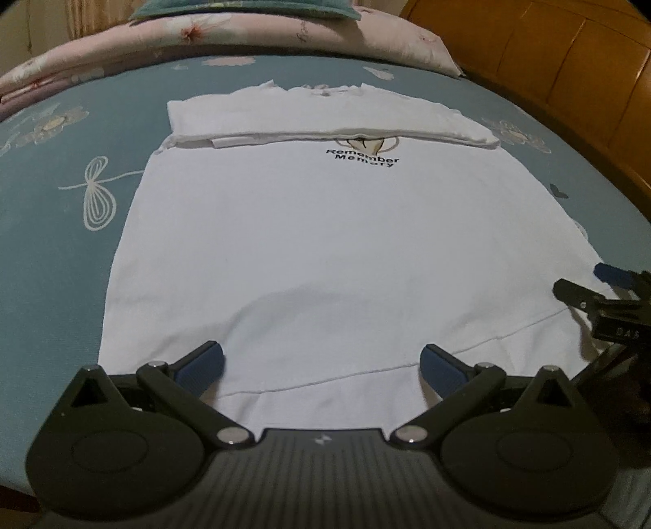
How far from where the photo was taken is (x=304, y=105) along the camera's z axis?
0.366m

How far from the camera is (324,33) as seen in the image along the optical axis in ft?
2.248

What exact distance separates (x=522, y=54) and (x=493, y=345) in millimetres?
1081

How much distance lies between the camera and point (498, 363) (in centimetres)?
15.2

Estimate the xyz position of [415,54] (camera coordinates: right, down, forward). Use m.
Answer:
(0.311, -0.735, 0.777)

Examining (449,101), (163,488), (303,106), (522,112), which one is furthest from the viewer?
(522,112)

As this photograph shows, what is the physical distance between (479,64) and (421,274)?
1167mm

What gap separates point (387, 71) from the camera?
0.669m

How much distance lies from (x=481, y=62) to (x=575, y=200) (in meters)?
0.888

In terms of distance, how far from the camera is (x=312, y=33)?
0.677 meters

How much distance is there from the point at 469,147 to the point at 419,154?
0.109 metres

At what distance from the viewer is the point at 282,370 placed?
0.142 meters

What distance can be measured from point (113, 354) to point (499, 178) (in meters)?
0.401

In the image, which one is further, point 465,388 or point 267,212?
point 267,212

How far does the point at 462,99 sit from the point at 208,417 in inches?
31.89

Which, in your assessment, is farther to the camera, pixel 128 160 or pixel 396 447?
pixel 128 160

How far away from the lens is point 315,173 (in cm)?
25.6

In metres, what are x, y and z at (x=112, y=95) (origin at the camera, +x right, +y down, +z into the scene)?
(-0.442, -0.383, 0.442)

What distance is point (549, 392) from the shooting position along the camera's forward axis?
0.233 feet

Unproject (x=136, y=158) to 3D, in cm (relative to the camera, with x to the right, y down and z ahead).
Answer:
(-19.1, -12.1, 25.5)

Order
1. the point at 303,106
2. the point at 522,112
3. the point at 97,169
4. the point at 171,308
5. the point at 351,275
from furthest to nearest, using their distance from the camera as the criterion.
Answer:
the point at 522,112
the point at 303,106
the point at 97,169
the point at 351,275
the point at 171,308

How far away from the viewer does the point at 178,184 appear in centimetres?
22.6

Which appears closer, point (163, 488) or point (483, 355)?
point (163, 488)
